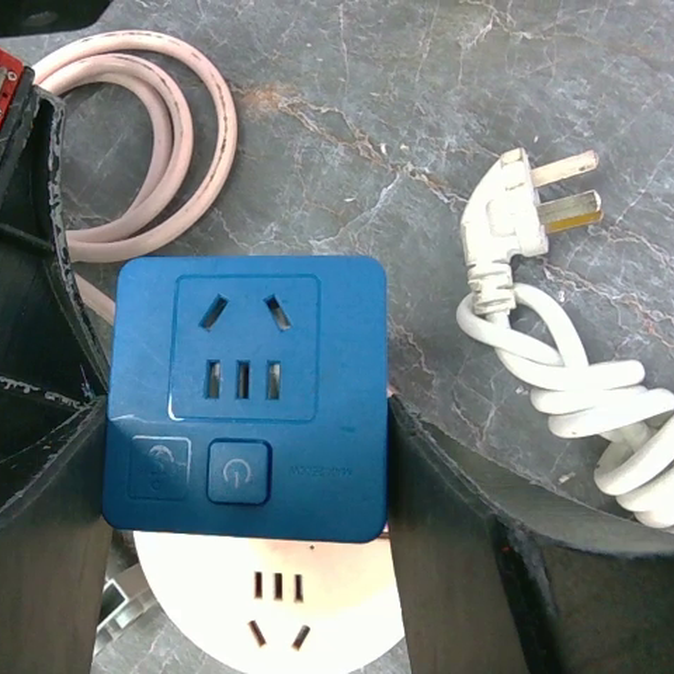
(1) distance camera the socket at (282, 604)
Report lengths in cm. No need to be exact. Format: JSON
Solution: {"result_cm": 18}
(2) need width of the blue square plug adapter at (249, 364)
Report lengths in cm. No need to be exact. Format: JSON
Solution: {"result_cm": 6}
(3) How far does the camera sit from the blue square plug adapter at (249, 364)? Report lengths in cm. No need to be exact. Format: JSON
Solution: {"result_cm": 13}
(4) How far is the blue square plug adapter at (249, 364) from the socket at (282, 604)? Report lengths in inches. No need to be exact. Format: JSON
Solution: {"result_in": 4}
